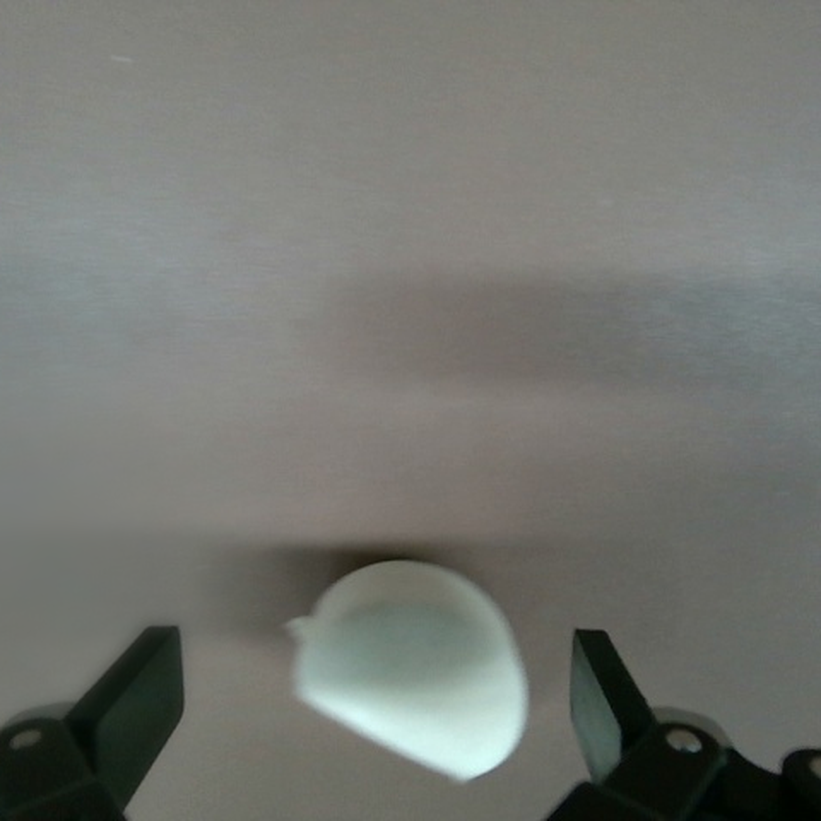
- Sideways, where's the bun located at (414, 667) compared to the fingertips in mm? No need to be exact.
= right 10
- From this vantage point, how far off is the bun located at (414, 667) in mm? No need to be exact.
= 172
